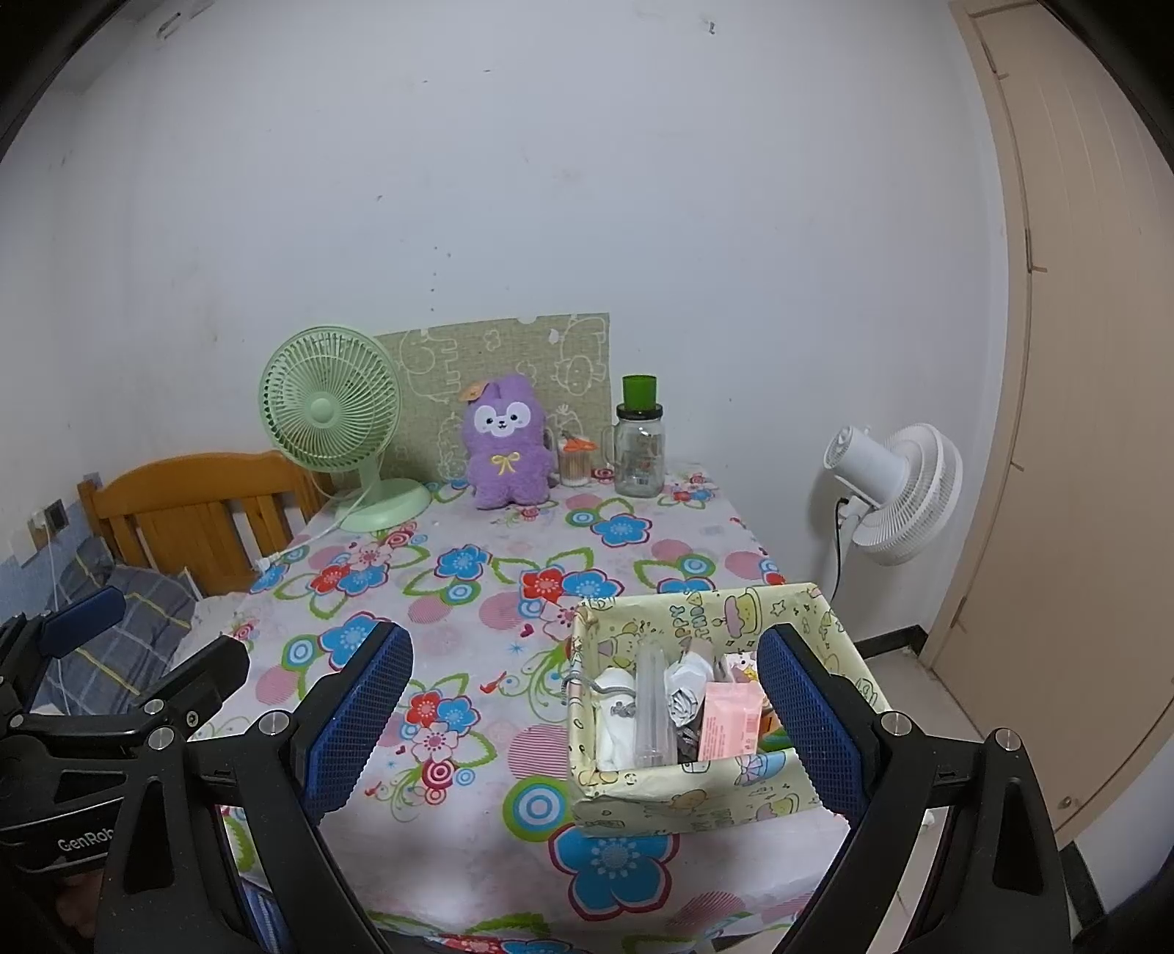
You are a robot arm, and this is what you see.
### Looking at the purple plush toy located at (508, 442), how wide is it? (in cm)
12.7 centimeters

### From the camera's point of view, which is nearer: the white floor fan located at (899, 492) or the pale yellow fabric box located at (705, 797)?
the pale yellow fabric box

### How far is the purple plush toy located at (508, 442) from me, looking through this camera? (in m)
0.699 meters

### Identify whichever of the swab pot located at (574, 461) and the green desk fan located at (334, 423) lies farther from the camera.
the swab pot

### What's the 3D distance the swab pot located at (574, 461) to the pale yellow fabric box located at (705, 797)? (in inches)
23.9 inches

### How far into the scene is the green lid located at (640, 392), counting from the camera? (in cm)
66.4 centimeters

